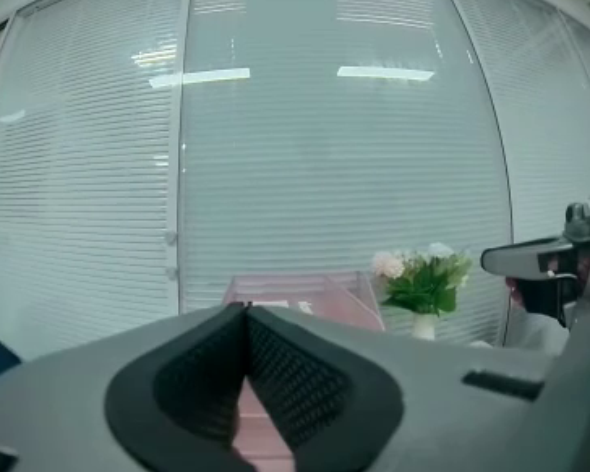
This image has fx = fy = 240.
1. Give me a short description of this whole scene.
A gripper with dark jaws is in the foreground, with a pink see-through organizer just beyond it and a bunch of pale flowers with green leaves to the right. Behind them are large glass panels with closed horizontal blinds, and ceiling lights are reflected in the glass. Part of another dark and grey device shows at the right edge.
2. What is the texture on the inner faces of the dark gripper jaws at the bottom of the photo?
The inner faces have a fine, grid-like texture of small repeated marks.
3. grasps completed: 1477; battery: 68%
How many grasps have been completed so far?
1477 grasps
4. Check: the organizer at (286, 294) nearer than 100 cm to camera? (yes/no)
yes
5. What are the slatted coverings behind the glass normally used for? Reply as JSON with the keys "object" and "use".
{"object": "blinds", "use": "blocking light and giving privacy"}
